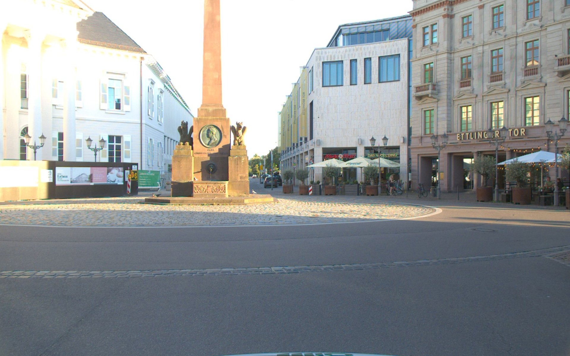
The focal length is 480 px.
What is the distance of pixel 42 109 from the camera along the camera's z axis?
136 ft

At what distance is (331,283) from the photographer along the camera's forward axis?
6827 mm

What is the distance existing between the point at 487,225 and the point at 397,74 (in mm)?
33817

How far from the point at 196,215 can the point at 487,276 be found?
36.3 feet

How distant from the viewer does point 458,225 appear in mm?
14777

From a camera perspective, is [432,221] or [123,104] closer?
[432,221]

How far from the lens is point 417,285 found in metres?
6.67

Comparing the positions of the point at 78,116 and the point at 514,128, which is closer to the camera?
the point at 514,128

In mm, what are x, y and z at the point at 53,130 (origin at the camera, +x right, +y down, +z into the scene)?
(-21206, -3870, 43115)

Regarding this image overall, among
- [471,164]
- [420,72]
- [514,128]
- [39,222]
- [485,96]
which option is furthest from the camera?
[420,72]

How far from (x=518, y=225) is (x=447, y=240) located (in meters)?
5.05

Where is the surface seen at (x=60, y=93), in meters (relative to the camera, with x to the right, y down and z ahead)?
(-20.89, -7.09, 43.63)

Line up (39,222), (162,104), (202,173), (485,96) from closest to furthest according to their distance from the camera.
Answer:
(39,222)
(202,173)
(485,96)
(162,104)

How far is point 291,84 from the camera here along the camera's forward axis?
65.1m

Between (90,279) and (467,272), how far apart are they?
578cm

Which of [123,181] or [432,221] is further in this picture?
[123,181]

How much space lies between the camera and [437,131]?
42.8m

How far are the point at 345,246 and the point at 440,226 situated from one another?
518 cm

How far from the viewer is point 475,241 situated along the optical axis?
11.2 meters

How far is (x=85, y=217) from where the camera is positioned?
16.3 meters

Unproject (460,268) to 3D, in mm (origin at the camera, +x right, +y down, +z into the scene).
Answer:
(2850, 1487, 8014)

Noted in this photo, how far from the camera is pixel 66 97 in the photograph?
3991 cm

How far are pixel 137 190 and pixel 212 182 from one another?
19606 mm
